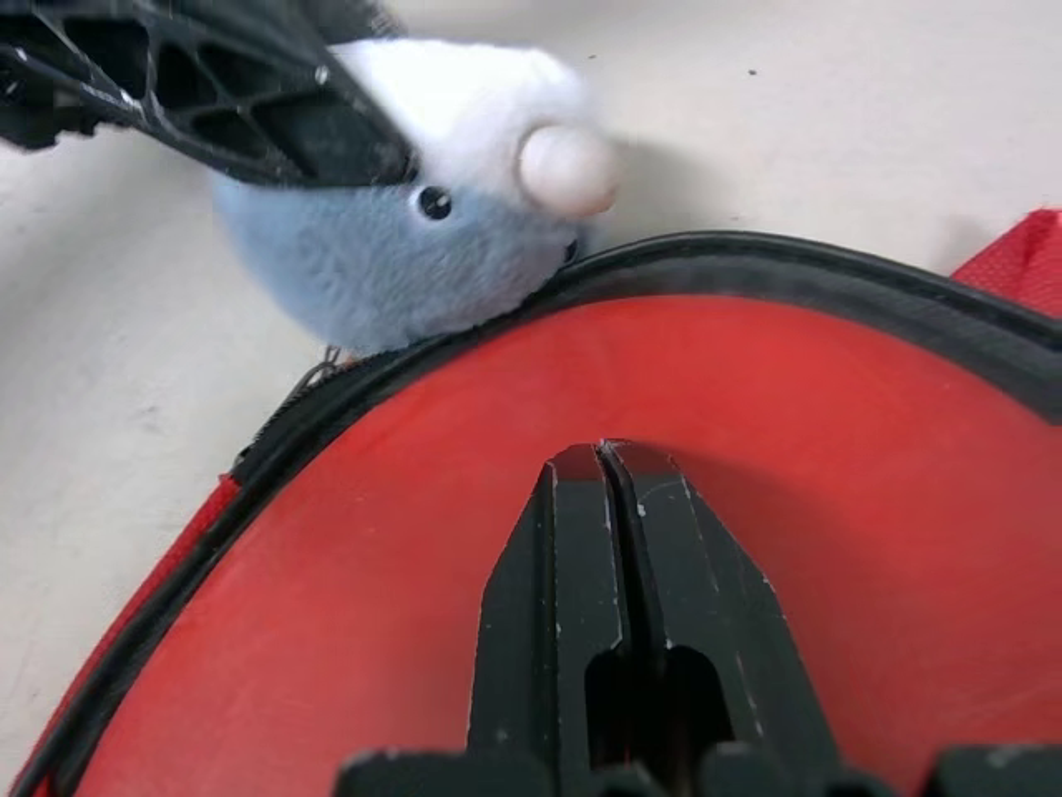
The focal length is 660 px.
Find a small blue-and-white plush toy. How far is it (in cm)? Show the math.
Position in the image: (382, 269)
Edges: (300, 323), (545, 54)
Size in the image = sqrt((545 - 300)**2 + (323 - 54)**2) = 364 px
Physical size ~ 6.8 cm
Depth = focal length * physical size / size in the image = 660 * 6.8 / 364 = 12.3 cm
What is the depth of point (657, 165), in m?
0.16
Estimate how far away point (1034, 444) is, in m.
0.10
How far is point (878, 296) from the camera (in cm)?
11.3
